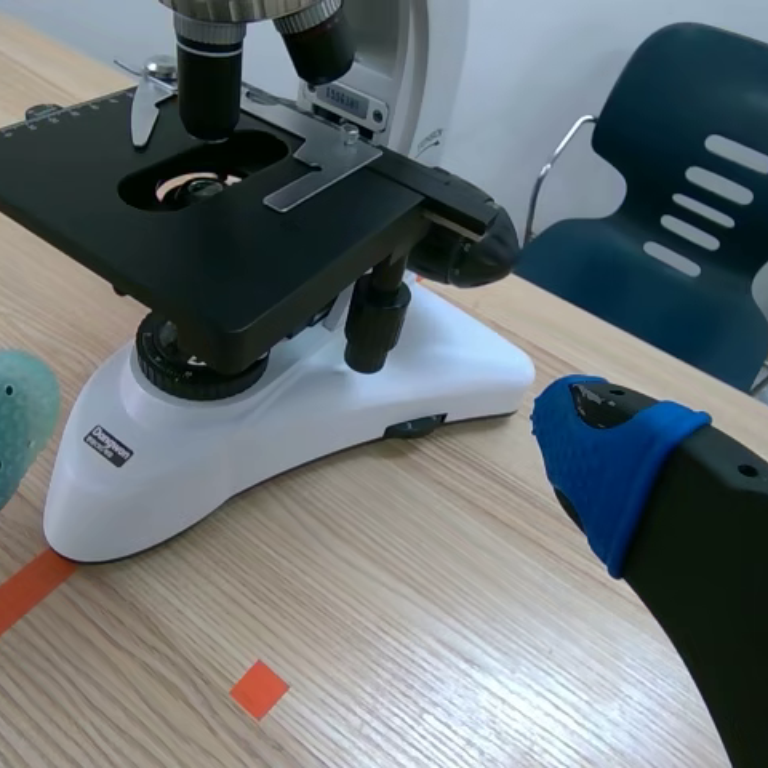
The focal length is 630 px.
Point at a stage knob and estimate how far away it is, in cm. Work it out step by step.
Location: (372, 328)
Opposite edges: (349, 306), (403, 319)
Size in pixels = √((403 − 349)² + (319 − 306)²) = 56 px
Physical size ≈ 2.6 cm
Distance from the camera = focal length × physical size ÷ size in pixels = 630 × 2.6 ÷ 56 = 29.2 cm
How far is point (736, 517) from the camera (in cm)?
7.4
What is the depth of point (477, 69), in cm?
110.9
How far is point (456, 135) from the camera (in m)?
1.185
